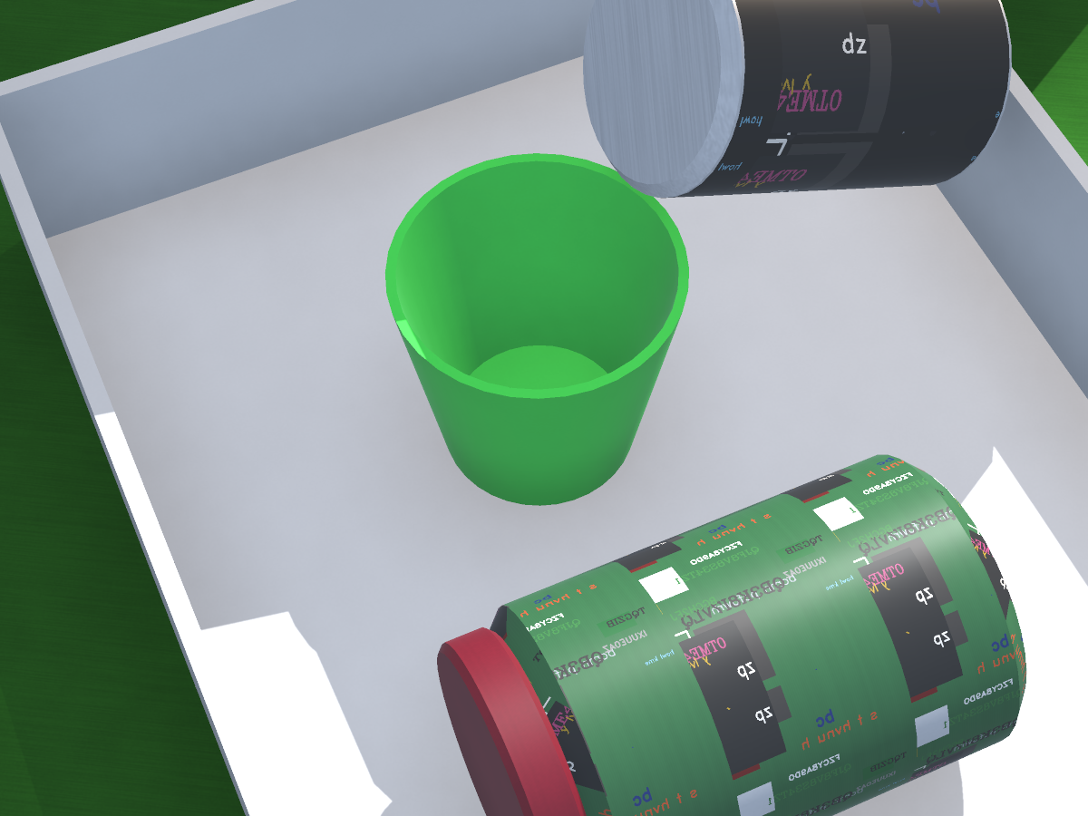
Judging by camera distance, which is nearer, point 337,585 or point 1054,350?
point 337,585

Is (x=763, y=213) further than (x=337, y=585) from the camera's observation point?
Yes

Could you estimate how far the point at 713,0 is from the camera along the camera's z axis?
0.547 meters

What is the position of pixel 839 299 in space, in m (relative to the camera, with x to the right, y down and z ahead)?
(0.098, -0.036, 0.673)

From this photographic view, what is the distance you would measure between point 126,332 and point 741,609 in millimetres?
253

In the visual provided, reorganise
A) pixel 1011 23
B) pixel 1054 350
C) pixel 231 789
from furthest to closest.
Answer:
pixel 1011 23 > pixel 1054 350 > pixel 231 789

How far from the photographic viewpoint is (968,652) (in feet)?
1.711

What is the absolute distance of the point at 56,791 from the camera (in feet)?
1.916

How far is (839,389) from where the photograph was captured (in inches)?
25.73

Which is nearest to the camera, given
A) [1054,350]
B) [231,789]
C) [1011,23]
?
[231,789]

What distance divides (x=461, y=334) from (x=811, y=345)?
0.116m

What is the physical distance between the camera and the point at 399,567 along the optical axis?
619 mm

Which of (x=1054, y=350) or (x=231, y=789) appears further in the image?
(x=1054, y=350)

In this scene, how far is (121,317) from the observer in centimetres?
67.0

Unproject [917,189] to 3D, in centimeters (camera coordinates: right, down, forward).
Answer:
(12.9, -7.5, 69.8)

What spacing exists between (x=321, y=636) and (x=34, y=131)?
188 millimetres

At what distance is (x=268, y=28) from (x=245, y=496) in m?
0.152

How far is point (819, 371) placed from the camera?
0.657 metres

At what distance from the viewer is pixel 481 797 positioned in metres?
0.564

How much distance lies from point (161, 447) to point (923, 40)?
26.6cm

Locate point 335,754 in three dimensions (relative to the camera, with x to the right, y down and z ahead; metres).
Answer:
(-0.060, 0.100, 0.586)

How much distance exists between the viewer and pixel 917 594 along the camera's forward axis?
1.705 ft

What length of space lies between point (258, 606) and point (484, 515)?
2.94 inches
